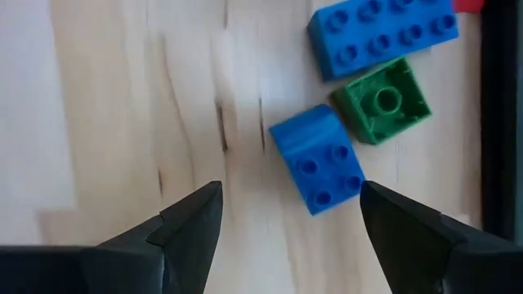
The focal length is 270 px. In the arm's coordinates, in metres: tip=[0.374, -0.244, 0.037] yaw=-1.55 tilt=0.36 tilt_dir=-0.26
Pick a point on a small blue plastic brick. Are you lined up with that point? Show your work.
Small blue plastic brick: pixel (311, 138)
Where the gripper would land: (278, 181)
Gap right in the picture: about 0.012 m
Gap up in the picture: about 0.023 m
Picture right, in the arm's axes = (cos(yaw), sin(yaw)) = (cos(-1.55), sin(-1.55)) = (0.021, -1.000)
Picture up, in the arm's axes = (-sin(yaw), cos(yaw)) = (1.000, 0.021)
Move = gap right * picture right + gap up * picture up = 0.012 * (0.021, -1.000) + 0.023 * (1.000, 0.021) = (0.023, -0.012) m
Target = tip + move = (0.374, -0.244) + (0.023, -0.012) = (0.397, -0.256) m
Length of the move = sqrt(0.023^2 + (-0.012)^2) = 0.026 m
Lined up (within 0.02 m)? 0.026 >= 0.02, so no
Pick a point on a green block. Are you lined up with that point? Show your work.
Green block: pixel (380, 102)
Where the gripper would land: (278, 181)
Gap right in the picture: about 0.046 m
Gap up in the picture: about 0.040 m
Picture right, in the arm's axes = (cos(yaw), sin(yaw)) = (cos(-1.55), sin(-1.55)) = (0.021, -1.000)
Picture up, in the arm's axes = (-sin(yaw), cos(yaw)) = (1.000, 0.021)
Move = gap right * picture right + gap up * picture up = 0.046 * (0.021, -1.000) + 0.040 * (1.000, 0.021) = (0.041, -0.045) m
Target = tip + move = (0.374, -0.244) + (0.041, -0.045) = (0.415, -0.289) m
Length of the move = sqrt(0.041^2 + (-0.045)^2) = 0.061 m
Lined up (within 0.02 m)? 0.061 >= 0.02, so no
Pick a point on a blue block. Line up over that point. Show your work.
Blue block: pixel (365, 32)
Where the gripper would land: (278, 181)
Gap right in the picture: about 0.037 m
Gap up in the picture: about 0.072 m
Picture right, in the arm's axes = (cos(yaw), sin(yaw)) = (cos(-1.55), sin(-1.55)) = (0.021, -1.000)
Picture up, in the arm's axes = (-sin(yaw), cos(yaw)) = (1.000, 0.021)
Move = gap right * picture right + gap up * picture up = 0.037 * (0.021, -1.000) + 0.072 * (1.000, 0.021) = (0.073, -0.035) m
Target = tip + move = (0.374, -0.244) + (0.073, -0.035) = (0.447, -0.279) m
Length of the move = sqrt(0.073^2 + (-0.035)^2) = 0.081 m
Lined up before moving (within 0.02 m)? 0.081 >= 0.02, so no
